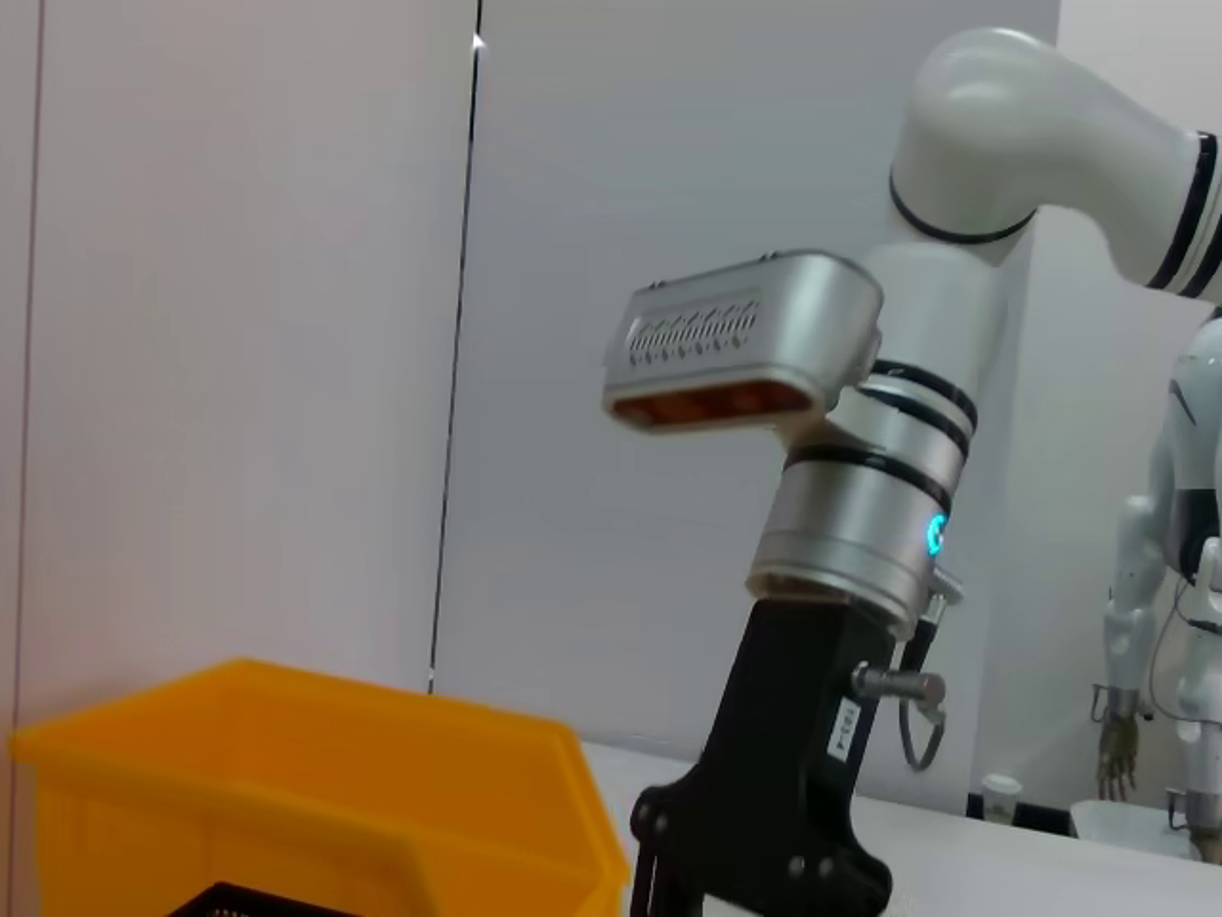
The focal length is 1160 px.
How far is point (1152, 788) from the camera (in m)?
2.315
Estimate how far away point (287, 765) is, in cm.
56.4
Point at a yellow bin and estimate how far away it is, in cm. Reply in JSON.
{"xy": [447, 803], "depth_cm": 53.4}
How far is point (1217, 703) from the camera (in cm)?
165.7
